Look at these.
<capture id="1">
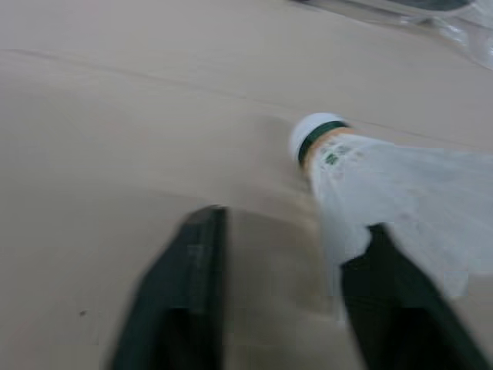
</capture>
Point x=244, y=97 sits 16.7 cm from the camera.
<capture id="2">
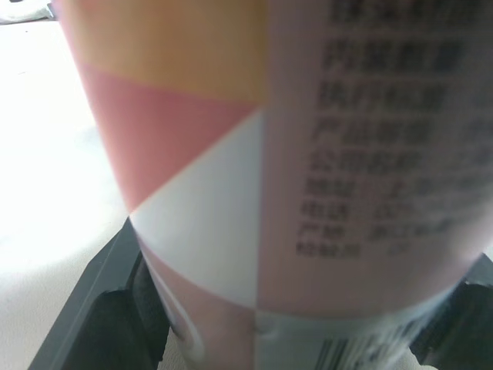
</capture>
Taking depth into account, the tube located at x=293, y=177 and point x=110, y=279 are 4.3 cm apart.
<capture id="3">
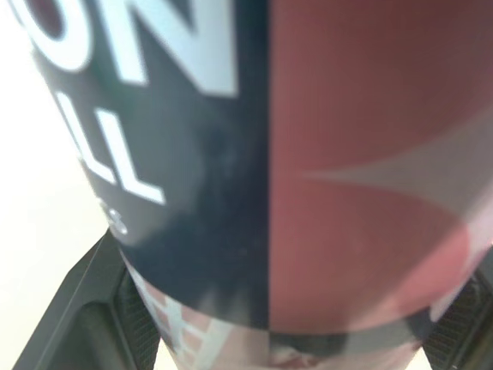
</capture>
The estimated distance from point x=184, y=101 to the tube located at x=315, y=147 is 1.6 cm.
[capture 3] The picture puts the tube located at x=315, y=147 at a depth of 3.8 cm.
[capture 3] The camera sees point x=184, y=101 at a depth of 3.8 cm.
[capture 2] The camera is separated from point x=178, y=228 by 5.5 cm.
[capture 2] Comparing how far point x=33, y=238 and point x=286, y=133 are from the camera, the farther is point x=33, y=238.
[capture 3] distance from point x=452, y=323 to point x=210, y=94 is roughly 6.1 cm
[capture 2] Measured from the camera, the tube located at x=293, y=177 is 4.4 cm away.
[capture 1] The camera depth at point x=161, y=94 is 15.7 cm.
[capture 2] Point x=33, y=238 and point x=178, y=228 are 8.9 cm apart.
